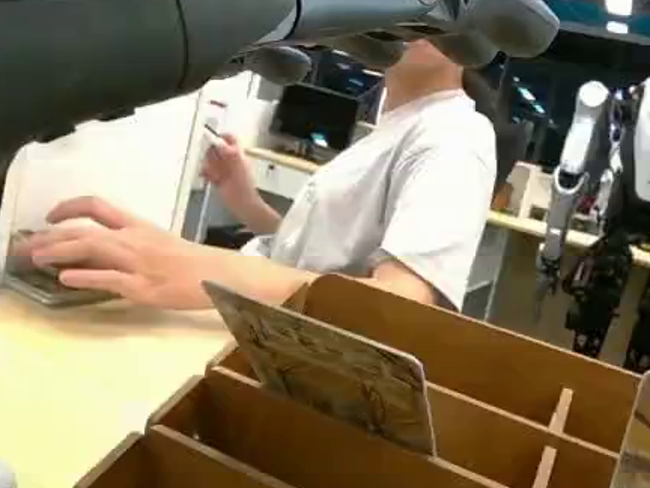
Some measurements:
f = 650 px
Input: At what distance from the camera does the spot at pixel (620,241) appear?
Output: 72.7 in
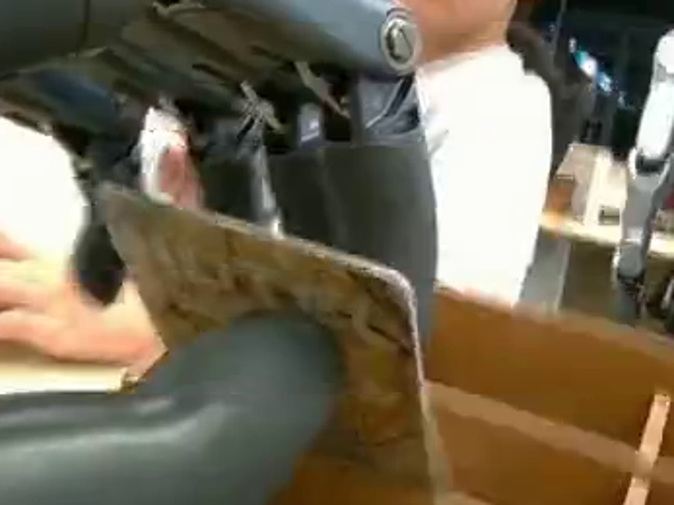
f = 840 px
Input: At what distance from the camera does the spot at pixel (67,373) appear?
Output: 18.4 in
